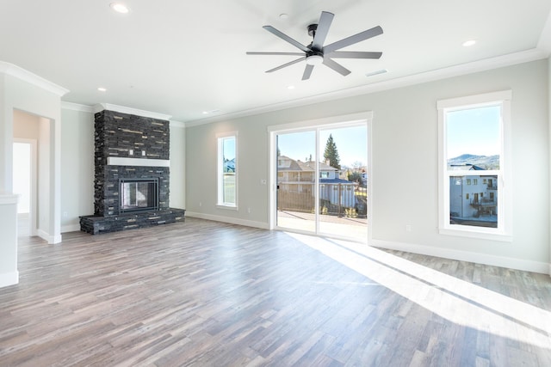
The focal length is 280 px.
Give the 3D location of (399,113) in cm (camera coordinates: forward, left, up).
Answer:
(468, -209, 117)

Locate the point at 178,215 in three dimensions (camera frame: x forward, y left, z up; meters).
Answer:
(7.34, 2.54, -0.84)

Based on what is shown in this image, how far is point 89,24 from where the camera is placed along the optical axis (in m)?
2.92

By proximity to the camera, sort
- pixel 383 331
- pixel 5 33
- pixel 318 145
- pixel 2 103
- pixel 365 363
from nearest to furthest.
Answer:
pixel 365 363 < pixel 383 331 < pixel 5 33 < pixel 2 103 < pixel 318 145

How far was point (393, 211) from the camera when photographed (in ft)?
15.6

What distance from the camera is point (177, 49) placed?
351cm

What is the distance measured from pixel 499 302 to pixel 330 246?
2.52 m

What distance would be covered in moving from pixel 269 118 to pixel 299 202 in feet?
6.82

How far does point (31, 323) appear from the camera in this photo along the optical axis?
7.82ft

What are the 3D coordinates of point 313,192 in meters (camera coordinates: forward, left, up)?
(5.90, -0.81, -0.20)

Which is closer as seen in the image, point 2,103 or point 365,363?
point 365,363

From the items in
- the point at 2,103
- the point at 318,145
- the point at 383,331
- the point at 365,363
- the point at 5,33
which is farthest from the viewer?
the point at 318,145

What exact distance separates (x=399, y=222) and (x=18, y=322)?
16.1ft

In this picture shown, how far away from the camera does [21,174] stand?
870 centimetres

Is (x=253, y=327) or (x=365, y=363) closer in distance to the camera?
(x=365, y=363)

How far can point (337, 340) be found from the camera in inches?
84.8

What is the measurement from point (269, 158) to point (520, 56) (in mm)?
4518

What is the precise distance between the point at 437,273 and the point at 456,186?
1.48 meters

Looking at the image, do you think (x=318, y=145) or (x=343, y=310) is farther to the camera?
(x=318, y=145)

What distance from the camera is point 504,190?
381 cm

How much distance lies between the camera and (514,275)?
3533 mm

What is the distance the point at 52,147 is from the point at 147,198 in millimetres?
2438

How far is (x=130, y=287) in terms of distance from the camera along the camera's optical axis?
316 centimetres
